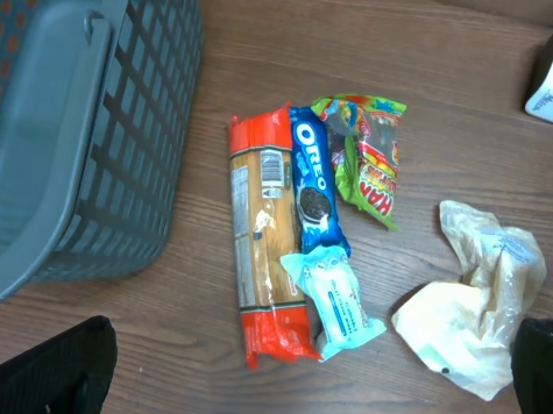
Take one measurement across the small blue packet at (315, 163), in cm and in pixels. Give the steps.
Real size ≈ 17.3 cm
Endpoints: (309, 106), (325, 245)
Size in pixels = √((325 − 309)² + (245 − 106)²) = 140 px
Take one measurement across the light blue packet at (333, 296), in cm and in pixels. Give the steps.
Real size ≈ 11.2 cm
Endpoints: (314, 250), (355, 347)
Size in pixels = √((355 − 314)² + (347 − 250)²) = 105 px
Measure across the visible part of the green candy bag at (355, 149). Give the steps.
Real size ≈ 13.4 cm
Endpoints: (352, 202), (359, 95)
Size in pixels = √((359 − 352)² + (202 − 95)²) = 107 px
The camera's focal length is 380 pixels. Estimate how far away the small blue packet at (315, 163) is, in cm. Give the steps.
Distance from the camera = focal length × real size ÷ size in pixels = 380 × 17.3 ÷ 140 = 47.0 cm
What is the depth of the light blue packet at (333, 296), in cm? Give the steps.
Distance from the camera = focal length × real size ÷ size in pixels = 380 × 11.2 ÷ 105 = 40.5 cm
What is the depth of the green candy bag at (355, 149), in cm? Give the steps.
Distance from the camera = focal length × real size ÷ size in pixels = 380 × 13.4 ÷ 107 = 47.6 cm
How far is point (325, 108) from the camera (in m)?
0.45
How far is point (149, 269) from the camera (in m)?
0.45
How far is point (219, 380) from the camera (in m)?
0.42
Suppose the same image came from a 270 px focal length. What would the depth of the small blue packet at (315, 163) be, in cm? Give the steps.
Distance from the camera = focal length × real size ÷ size in pixels = 270 × 17.3 ÷ 140 = 33.4 cm
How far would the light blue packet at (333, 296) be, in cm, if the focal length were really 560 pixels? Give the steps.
Distance from the camera = focal length × real size ÷ size in pixels = 560 × 11.2 ÷ 105 = 59.7 cm
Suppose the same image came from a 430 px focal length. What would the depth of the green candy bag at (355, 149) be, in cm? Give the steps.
Distance from the camera = focal length × real size ÷ size in pixels = 430 × 13.4 ÷ 107 = 53.9 cm
